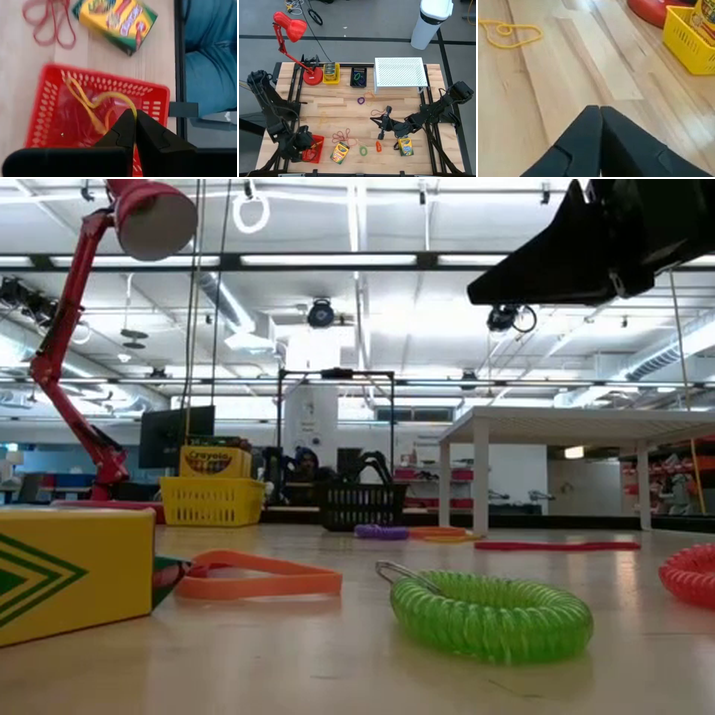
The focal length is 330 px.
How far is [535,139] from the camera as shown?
30.5cm

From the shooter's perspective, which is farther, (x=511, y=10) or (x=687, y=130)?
(x=511, y=10)

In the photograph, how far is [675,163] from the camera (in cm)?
7.0

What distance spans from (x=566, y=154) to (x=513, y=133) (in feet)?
0.79

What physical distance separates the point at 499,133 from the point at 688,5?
0.45 metres

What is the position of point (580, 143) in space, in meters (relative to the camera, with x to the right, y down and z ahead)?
(-0.004, 0.013, 0.077)

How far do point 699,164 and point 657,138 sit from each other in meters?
0.05

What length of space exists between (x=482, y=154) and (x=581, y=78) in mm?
158

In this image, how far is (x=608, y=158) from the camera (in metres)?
0.09

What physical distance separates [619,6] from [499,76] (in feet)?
1.03

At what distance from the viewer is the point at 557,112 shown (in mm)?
339

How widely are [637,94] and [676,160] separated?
0.34 metres

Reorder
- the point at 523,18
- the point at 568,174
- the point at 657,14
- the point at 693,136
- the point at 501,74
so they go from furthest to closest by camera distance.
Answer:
the point at 657,14
the point at 523,18
the point at 693,136
the point at 501,74
the point at 568,174

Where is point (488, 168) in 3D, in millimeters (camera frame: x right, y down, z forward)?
(-89, 65, 267)

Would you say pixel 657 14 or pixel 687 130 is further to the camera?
pixel 657 14

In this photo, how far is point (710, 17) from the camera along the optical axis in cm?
47.8

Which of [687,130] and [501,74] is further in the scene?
[687,130]

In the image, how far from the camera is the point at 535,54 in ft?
1.32

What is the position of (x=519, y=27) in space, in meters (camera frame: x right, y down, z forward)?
(-0.105, -0.084, 0.436)

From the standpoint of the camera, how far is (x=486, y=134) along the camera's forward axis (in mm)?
290

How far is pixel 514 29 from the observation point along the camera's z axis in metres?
0.43

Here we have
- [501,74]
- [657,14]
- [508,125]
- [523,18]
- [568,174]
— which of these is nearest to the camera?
[568,174]

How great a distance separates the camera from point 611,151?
0.09m
